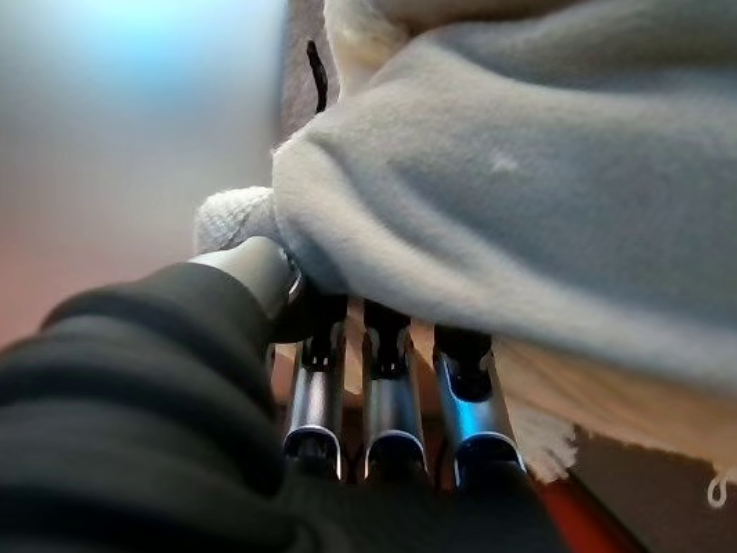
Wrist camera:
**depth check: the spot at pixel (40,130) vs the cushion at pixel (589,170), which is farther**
the spot at pixel (40,130)

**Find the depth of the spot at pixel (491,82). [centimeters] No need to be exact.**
9 cm

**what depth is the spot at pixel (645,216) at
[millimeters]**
81 mm

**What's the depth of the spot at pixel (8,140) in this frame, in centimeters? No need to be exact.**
61 cm

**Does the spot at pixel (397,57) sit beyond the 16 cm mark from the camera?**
no

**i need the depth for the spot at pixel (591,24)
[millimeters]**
81 mm

